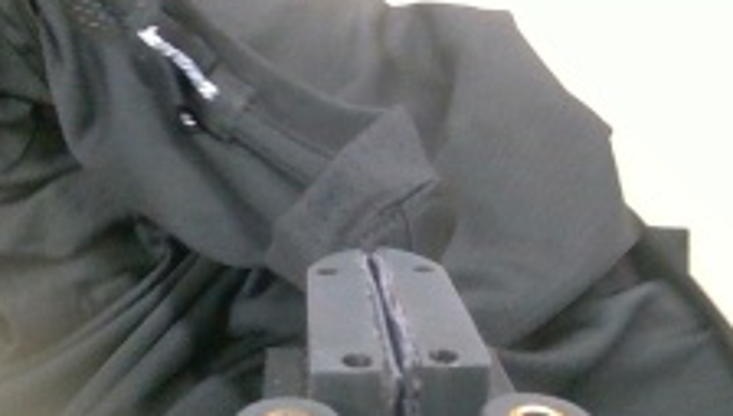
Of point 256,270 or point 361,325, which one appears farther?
point 256,270

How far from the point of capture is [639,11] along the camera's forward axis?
0.964 feet

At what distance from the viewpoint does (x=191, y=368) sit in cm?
18.9

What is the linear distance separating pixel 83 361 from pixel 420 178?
0.101 m

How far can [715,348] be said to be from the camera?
178 mm

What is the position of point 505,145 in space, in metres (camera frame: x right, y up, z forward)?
(0.037, 0.016, 0.198)

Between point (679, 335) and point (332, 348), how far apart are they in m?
0.127

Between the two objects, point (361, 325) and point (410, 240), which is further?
point (410, 240)

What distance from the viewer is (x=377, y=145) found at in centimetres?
18.4

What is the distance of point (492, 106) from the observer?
0.207m

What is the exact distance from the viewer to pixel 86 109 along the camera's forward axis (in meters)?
0.193

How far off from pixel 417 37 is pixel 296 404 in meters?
0.190

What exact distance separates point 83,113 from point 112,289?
2.02 inches

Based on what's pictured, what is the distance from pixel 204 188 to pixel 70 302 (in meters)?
0.055

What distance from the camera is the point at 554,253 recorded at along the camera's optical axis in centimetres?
18.2

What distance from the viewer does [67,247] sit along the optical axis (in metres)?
0.214

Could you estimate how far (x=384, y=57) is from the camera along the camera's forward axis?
0.242 metres

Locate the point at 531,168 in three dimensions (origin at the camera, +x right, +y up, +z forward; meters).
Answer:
(0.043, 0.010, 0.195)

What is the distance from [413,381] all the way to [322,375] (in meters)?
0.010

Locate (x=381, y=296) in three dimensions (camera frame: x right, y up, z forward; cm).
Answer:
(0.2, -1.3, 10.2)

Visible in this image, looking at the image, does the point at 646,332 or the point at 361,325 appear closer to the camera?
the point at 361,325
